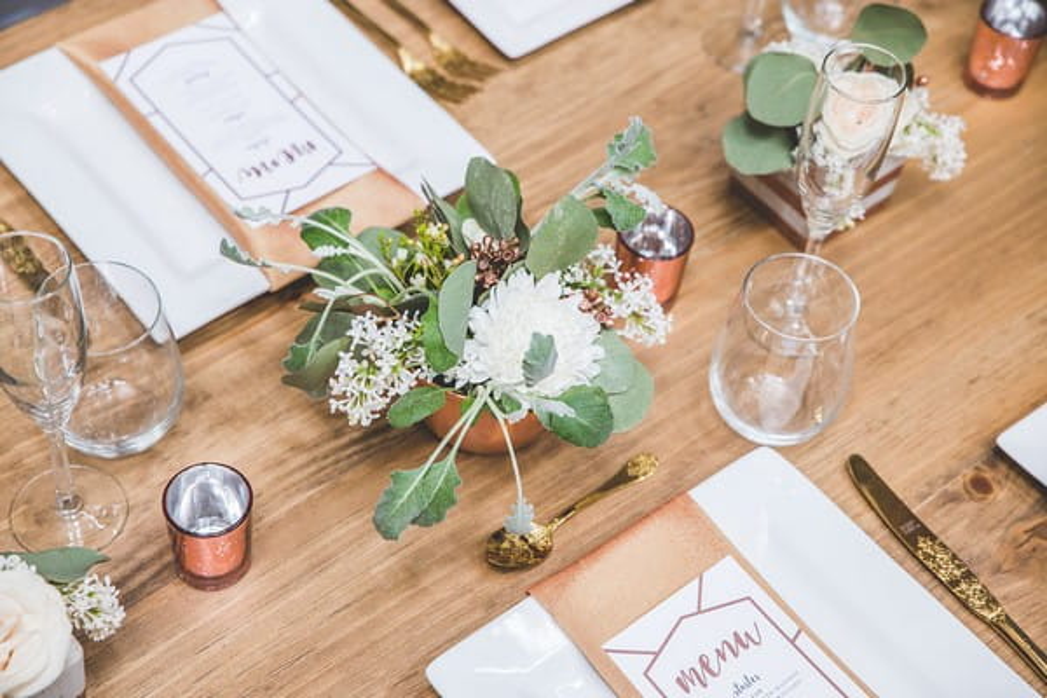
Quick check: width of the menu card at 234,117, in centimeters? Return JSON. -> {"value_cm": 9.3}
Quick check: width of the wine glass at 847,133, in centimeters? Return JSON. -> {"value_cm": 5.5}
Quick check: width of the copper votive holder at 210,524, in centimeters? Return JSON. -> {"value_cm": 4.8}
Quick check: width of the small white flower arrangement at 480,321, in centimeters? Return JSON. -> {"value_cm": 21.6}
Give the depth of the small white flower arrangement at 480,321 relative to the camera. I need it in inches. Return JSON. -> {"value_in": 42.0}
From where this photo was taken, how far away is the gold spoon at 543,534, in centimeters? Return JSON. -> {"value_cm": 113.8}
